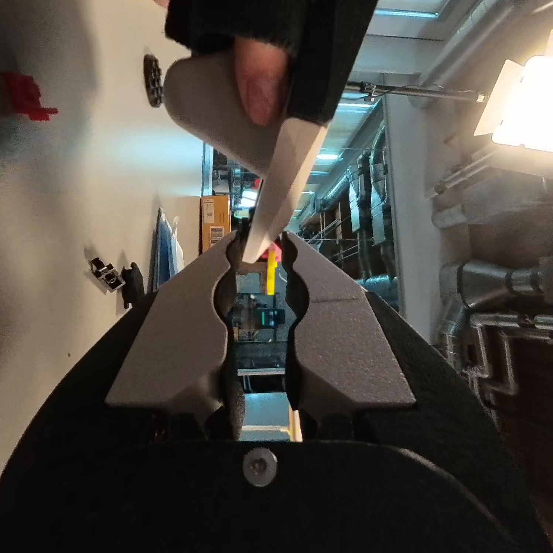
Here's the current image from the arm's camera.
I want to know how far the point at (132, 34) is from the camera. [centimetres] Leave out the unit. 15.9
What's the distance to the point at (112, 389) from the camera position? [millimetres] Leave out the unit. 67
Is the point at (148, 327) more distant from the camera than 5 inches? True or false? False.
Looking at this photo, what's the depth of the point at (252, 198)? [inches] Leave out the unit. 186.8
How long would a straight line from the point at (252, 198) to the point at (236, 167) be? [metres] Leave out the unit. 0.630
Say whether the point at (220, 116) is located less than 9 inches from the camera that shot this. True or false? True.
